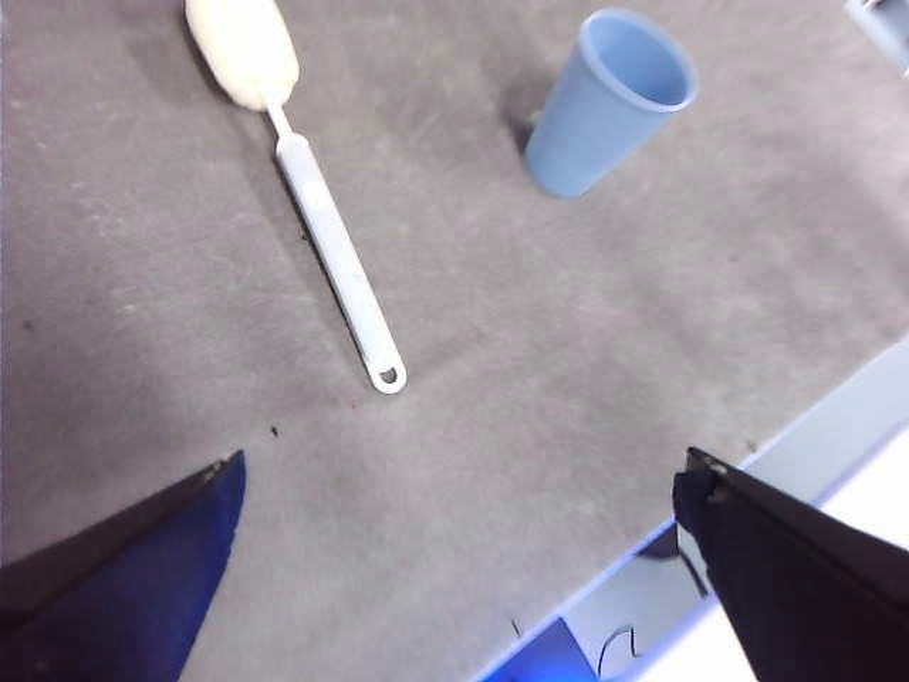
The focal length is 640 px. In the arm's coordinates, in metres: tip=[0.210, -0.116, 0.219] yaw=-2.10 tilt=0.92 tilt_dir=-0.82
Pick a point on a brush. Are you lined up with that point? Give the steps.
Brush: pixel (324, 235)
Going straight down, the gripper lands at: (309, 617)
Error right in the picture ≈ -0.016 m, ignoring height (the point only appears right of the landing spot because of the viewpoint)
Error up in the picture ≈ 0.202 m
Picture right, in the arm's axes = (cos(yaw), sin(yaw)) = (cos(-2.10), sin(-2.10)) = (-0.505, -0.863)
Picture up, in the arm's axes = (-sin(yaw), cos(yaw)) = (0.863, -0.505)
Move = error right × picture right + error up × picture up = -0.016 × (-0.505, -0.863) + 0.202 × (0.863, -0.505) = (0.182, -0.088) m
Target = tip + move = (0.210, -0.116) + (0.182, -0.088) = (0.392, -0.204) m
Distance to move = √(0.182² + (-0.088)²) = 0.202 m
Lined up (within 0.02 m)? 0.202 ≥ 0.02, so no
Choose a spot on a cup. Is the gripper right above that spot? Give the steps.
Cup: pixel (604, 107)
Going straight down, the gripper lands at: (309, 617)
Error right in the picture ≈ 0.137 m
Error up in the picture ≈ 0.289 m
Picture right, in the arm's axes = (cos(yaw), sin(yaw)) = (cos(-2.10), sin(-2.10)) = (-0.505, -0.863)
Picture up, in the arm's axes = (-sin(yaw), cos(yaw)) = (0.863, -0.505)
Move = error right × picture right + error up × picture up = 0.137 × (-0.505, -0.863) + 0.289 × (0.863, -0.505) = (0.180, -0.264) m
Target = tip + move = (0.210, -0.116) + (0.180, -0.264) = (0.390, -0.380) m
Distance to move = √(0.180² + (-0.264)²) = 0.320 m
Lined up (within 0.02 m)? 0.320 ≥ 0.02, so no
